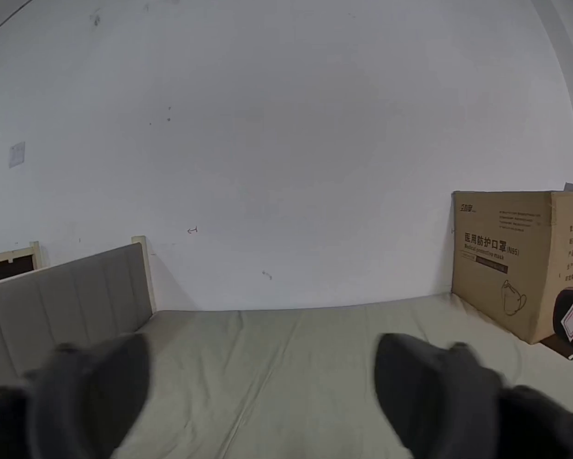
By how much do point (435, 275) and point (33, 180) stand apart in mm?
2405

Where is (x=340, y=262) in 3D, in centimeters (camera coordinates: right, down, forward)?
(24.7, 15.0, 116.9)

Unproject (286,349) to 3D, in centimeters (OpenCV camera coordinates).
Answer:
(0.7, 40.1, 82.2)

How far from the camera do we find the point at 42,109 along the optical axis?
1071 millimetres

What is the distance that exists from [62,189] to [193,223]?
0.880 m

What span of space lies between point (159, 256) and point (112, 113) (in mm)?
812

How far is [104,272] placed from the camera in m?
0.808

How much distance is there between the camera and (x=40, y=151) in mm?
1102

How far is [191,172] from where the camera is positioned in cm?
112.7

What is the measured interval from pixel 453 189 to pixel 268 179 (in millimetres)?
910

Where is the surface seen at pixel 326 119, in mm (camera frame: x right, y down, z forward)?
(184, -489, 1104)

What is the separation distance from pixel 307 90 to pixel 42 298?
1.282 metres

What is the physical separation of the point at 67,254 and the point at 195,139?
1.034 metres

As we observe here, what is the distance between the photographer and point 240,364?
732 mm

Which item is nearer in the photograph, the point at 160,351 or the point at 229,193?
the point at 160,351

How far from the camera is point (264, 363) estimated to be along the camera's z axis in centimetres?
74.5

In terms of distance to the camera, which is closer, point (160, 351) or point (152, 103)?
point (160, 351)

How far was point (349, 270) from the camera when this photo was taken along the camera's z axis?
3.847ft

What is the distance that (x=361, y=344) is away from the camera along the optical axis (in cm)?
81.7

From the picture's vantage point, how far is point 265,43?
1.059 metres

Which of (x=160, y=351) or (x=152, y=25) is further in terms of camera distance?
(x=152, y=25)
